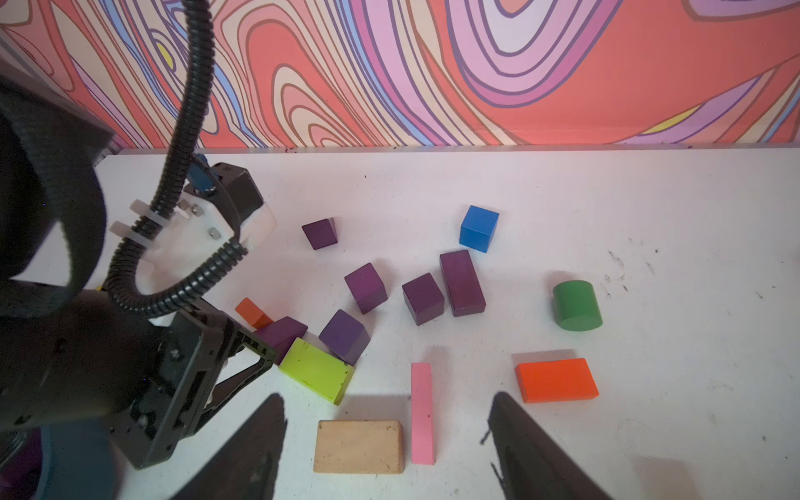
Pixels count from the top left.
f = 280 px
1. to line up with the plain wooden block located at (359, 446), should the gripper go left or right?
left
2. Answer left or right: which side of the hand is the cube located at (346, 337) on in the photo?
left
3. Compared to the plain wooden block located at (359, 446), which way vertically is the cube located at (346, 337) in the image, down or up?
up
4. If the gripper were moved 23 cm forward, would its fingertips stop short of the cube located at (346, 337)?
no
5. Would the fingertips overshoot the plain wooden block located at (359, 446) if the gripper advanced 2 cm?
no
